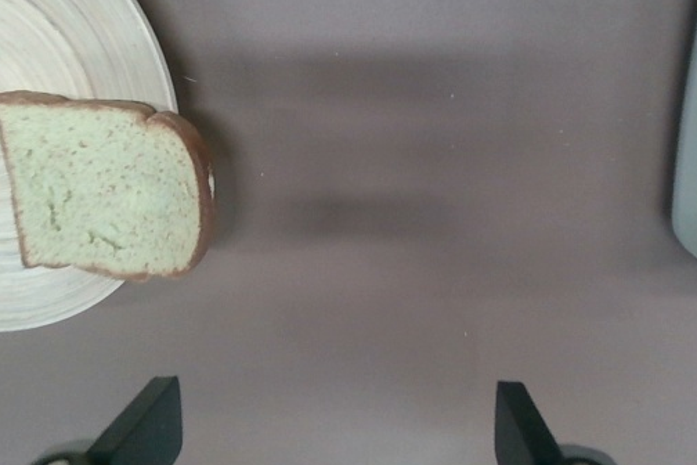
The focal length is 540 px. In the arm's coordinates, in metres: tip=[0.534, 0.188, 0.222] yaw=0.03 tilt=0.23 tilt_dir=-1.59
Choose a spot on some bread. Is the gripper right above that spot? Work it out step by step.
Bread: pixel (112, 183)
Spot straight below the gripper: (362, 174)
Error right in the picture ≈ -0.156 m
Error up in the picture ≈ 0.010 m
Picture right, in the arm's axes = (cos(yaw), sin(yaw)) = (cos(0.03), sin(0.03)) = (1.000, 0.030)
Picture up, in the arm's axes = (-sin(yaw), cos(yaw)) = (-0.030, 1.000)
Move = error right × picture right + error up × picture up = -0.156 × (1.000, 0.030) + 0.010 × (-0.030, 1.000) = (-0.156, 0.005) m
New position = tip + move = (0.534, 0.188) + (-0.156, 0.005) = (0.378, 0.193) m
Distance to move = √((-0.156)² + 0.005²) = 0.156 m
Lined up (within 0.02 m)? 0.156 ≥ 0.02, so no
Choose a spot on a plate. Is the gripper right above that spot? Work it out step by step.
Plate: pixel (32, 10)
Spot straight below the gripper: (362, 174)
Error right in the picture ≈ -0.201 m
Error up in the picture ≈ 0.112 m
Picture right, in the arm's axes = (cos(yaw), sin(yaw)) = (cos(0.03), sin(0.03)) = (1.000, 0.030)
Picture up, in the arm's axes = (-sin(yaw), cos(yaw)) = (-0.030, 1.000)
Move = error right × picture right + error up × picture up = -0.201 × (1.000, 0.030) + 0.112 × (-0.030, 1.000) = (-0.204, 0.106) m
New position = tip + move = (0.534, 0.188) + (-0.204, 0.106) = (0.330, 0.294) m
Distance to move = √((-0.204)² + 0.106²) = 0.230 m
Lined up (within 0.02 m)? 0.230 ≥ 0.02, so no
